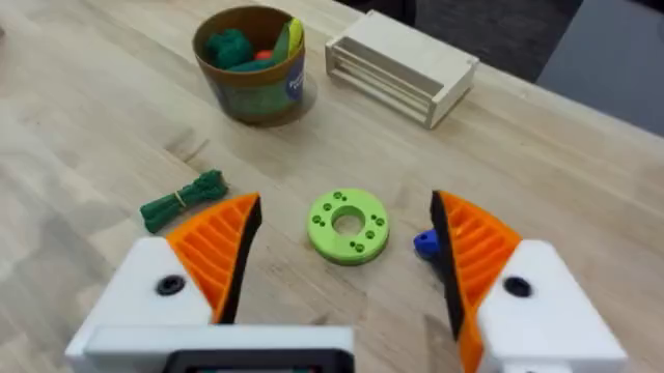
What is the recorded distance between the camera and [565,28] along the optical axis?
210.7 cm

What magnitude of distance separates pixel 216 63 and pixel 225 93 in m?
0.05

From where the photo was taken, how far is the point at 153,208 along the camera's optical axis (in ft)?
1.38

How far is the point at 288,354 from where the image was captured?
97mm

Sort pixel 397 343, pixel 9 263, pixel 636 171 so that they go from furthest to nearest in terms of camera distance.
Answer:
pixel 636 171 → pixel 9 263 → pixel 397 343

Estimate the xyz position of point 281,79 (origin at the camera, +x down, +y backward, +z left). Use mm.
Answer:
(-124, -461, 66)

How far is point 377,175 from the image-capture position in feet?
1.55

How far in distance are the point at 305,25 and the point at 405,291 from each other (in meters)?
0.48

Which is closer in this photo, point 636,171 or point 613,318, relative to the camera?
point 613,318

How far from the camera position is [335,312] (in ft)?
1.25

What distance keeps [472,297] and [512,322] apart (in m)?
0.02

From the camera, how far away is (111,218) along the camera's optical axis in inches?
17.44

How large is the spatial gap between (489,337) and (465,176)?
15.09 inches

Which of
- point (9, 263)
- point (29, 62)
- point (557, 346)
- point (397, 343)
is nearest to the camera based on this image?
point (557, 346)

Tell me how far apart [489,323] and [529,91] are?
53.0cm

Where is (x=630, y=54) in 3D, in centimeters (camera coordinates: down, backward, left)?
(-40.6, -121.4, -94.3)

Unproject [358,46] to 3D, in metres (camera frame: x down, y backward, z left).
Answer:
(-0.193, -0.542, -0.032)

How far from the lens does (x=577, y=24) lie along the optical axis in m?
1.30

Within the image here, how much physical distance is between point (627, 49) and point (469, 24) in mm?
1056

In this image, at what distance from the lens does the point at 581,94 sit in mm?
1419

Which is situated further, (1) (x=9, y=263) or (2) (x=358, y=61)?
(2) (x=358, y=61)

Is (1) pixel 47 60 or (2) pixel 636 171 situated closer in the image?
(2) pixel 636 171

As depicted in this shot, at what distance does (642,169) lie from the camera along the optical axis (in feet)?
1.55
